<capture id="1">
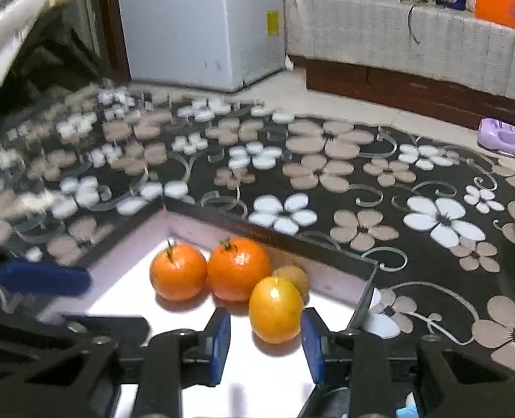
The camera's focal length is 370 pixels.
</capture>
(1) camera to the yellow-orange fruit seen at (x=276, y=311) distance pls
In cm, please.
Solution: 20.2 centimeters
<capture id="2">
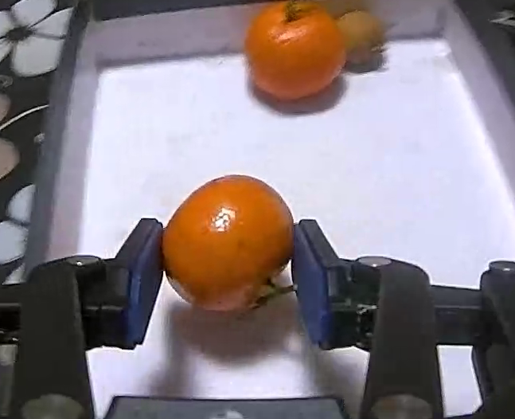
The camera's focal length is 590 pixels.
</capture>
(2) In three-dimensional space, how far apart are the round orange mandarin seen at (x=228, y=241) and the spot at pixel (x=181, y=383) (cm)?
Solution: 6.7 centimeters
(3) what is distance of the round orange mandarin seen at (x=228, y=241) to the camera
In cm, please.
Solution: 14.6 centimeters
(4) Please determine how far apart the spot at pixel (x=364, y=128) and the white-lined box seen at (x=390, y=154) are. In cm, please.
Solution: 1.7 centimeters
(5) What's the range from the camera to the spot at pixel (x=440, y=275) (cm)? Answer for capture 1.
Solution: 25.5 centimeters
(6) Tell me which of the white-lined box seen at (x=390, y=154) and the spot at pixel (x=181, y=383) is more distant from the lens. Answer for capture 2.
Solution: The white-lined box seen at (x=390, y=154)
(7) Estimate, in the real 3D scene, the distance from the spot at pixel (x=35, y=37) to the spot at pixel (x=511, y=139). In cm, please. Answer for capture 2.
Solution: 23.5 centimeters
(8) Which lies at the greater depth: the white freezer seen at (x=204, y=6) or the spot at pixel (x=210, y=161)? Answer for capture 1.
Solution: The white freezer seen at (x=204, y=6)
